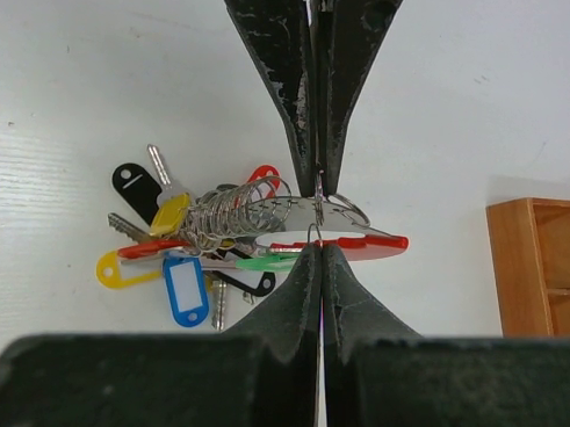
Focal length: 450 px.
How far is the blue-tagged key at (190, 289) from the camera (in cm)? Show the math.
Actual span ≈ 2.1 cm
Edges: (169, 294), (204, 287)
Span in pixels = √((204 − 169)² + (294 − 287)²) = 36 px
Depth = focal length × actual span ÷ span in pixels = 450 × 2.1 ÷ 36 = 26.2 cm
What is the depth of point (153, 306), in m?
0.271
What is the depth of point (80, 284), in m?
0.253
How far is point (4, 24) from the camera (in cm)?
26.0
